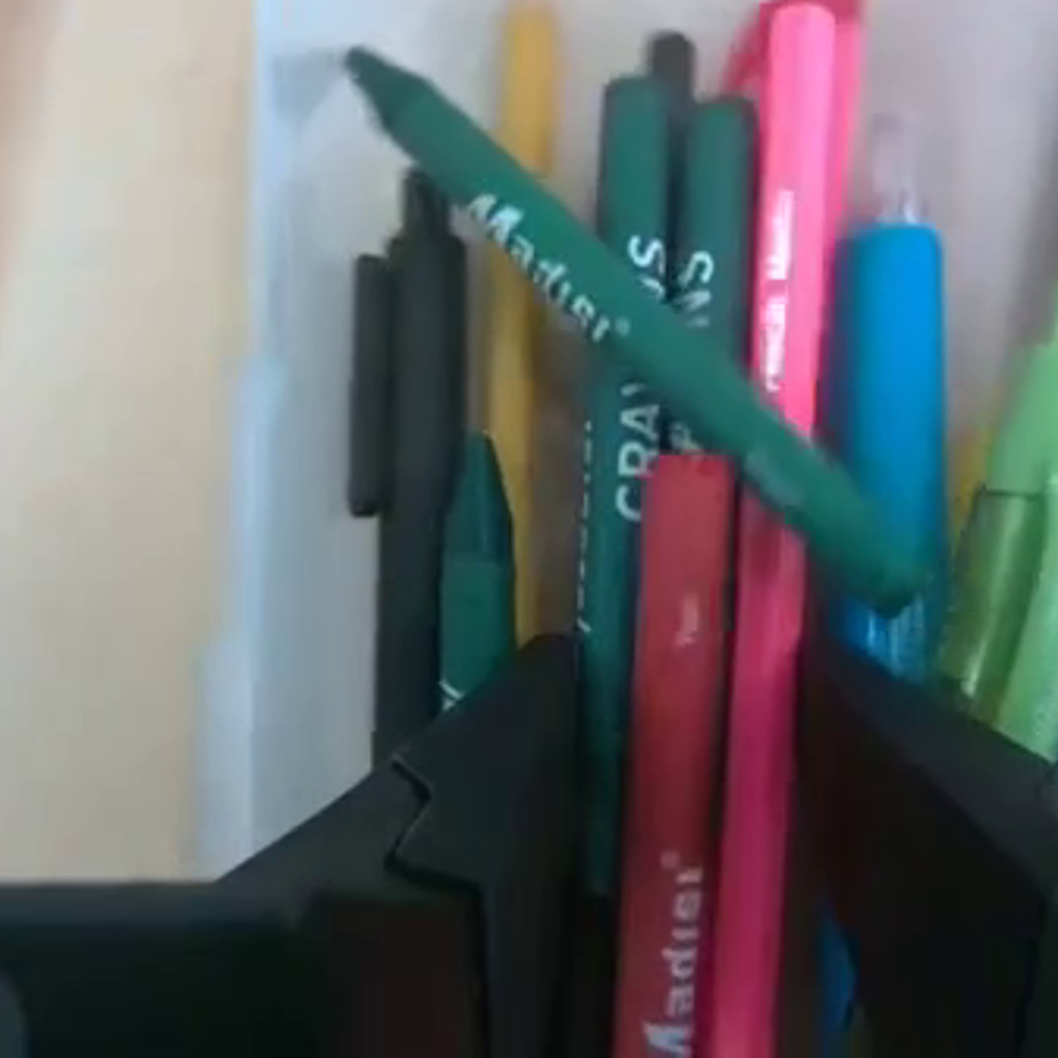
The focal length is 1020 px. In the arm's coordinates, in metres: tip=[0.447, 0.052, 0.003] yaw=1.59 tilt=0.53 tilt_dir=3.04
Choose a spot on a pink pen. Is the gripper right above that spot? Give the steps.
Pink pen: at (767, 560)
Spot straight below the gripper: (686, 675)
Gap right in the picture ≈ 0.007 m
Gap up in the picture ≈ 0.011 m
Picture right, in the arm's axes = (cos(yaw), sin(yaw)) = (cos(1.59), sin(1.59)) = (-0.019, 1.000)
Picture up, in the arm's axes = (-sin(yaw), cos(yaw)) = (-1.000, -0.019)
Move = gap right × picture right + gap up × picture up = 0.007 × (-0.019, 1.000) + 0.011 × (-1.000, -0.019) = (-0.011, 0.007) m
New position = tip + move = (0.447, 0.052) + (-0.011, 0.007) = (0.436, 0.059) m
Length of the move = √((-0.011)² + 0.007²) = 0.013 m
Lined up (within 0.02 m)? 0.013 < 0.02, so yes
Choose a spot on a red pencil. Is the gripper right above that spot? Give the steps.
Red pencil: at (673, 777)
Spot straight below the gripper: (686, 675)
Gap right in the picture ≈ -0.002 m
Gap up in the picture ≈ -0.010 m
Picture right, in the arm's axes = (cos(yaw), sin(yaw)) = (cos(1.59), sin(1.59)) = (-0.019, 1.000)
Picture up, in the arm's axes = (-sin(yaw), cos(yaw)) = (-1.000, -0.019)
Move = gap right × picture right + gap up × picture up = -0.002 × (-0.019, 1.000) + (-0.010) × (-1.000, -0.019) = (0.010, -0.002) m
New position = tip + move = (0.447, 0.052) + (0.010, -0.002) = (0.457, 0.050) m
Length of the move = √(0.010² + (-0.002)²) = 0.010 m
Lined up (within 0.02 m)? 0.010 < 0.02, so yes
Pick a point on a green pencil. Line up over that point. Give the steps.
Green pencil: at (632, 321)
Spot straight below the gripper: (686, 675)
Gap right in the picture ≈ -0.006 m
Gap up in the picture ≈ 0.034 m
Picture right, in the arm's axes = (cos(yaw), sin(yaw)) = (cos(1.59), sin(1.59)) = (-0.019, 1.000)
Picture up, in the arm's axes = (-sin(yaw), cos(yaw)) = (-1.000, -0.019)
Move = gap right × picture right + gap up × picture up = -0.006 × (-0.019, 1.000) + 0.034 × (-1.000, -0.019) = (-0.034, -0.007) m
New position = tip + move = (0.447, 0.052) + (-0.034, -0.007) = (0.413, 0.045) m
Length of the move = √((-0.034)² + (-0.007)²) = 0.035 m
Lined up already (within 0.02 m)? 0.035 ≥ 0.02, so no
